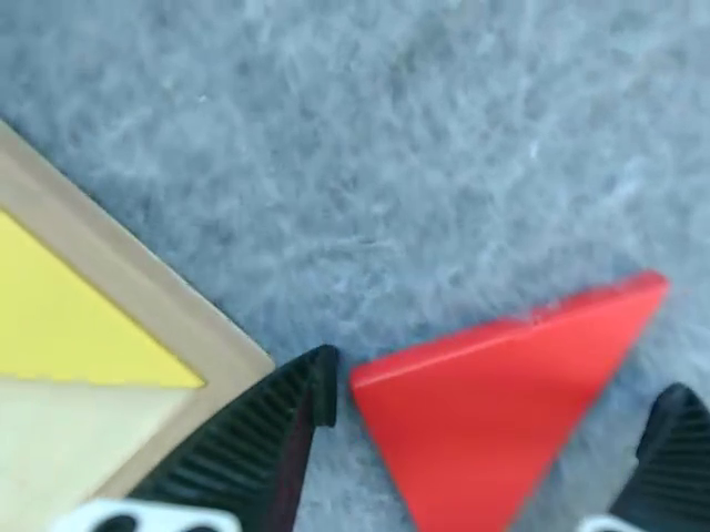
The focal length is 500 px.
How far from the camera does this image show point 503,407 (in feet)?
0.39

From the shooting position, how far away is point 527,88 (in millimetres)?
102

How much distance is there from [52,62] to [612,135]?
0.420ft

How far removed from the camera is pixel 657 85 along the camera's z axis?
97 millimetres

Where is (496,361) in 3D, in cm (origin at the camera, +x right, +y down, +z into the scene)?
(3.4, 2.4, 11.8)

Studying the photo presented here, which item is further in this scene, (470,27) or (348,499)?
(348,499)

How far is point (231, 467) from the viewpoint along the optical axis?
0.09 meters

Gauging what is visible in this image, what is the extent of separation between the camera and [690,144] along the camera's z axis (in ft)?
0.33

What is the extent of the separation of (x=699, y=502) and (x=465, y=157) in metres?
0.07

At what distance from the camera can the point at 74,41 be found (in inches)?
4.66

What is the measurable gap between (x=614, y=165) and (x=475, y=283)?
3.8cm

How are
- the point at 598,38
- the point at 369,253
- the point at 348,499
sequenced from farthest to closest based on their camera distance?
the point at 348,499
the point at 369,253
the point at 598,38

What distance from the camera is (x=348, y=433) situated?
5.72 inches

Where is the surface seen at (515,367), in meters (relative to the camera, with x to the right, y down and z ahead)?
(0.038, 0.025, 0.117)

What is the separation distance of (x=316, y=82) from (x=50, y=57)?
6.6cm

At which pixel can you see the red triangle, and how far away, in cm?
[505,432], 11.9 cm

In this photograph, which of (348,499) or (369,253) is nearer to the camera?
(369,253)

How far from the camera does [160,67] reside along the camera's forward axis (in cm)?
11.6
